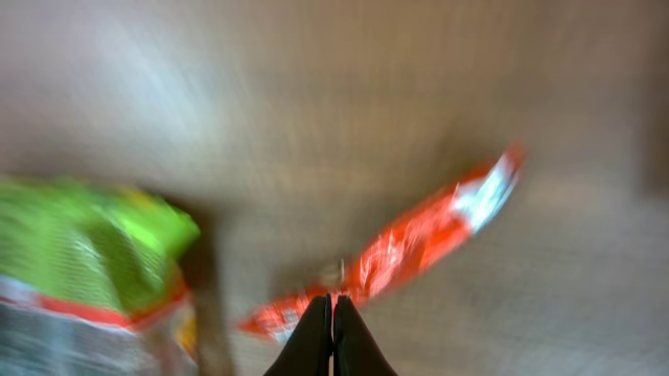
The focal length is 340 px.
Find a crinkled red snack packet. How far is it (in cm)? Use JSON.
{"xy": [423, 235], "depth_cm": 15.6}
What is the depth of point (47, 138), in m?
0.187
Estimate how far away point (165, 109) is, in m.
0.174
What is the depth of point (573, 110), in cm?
14.5
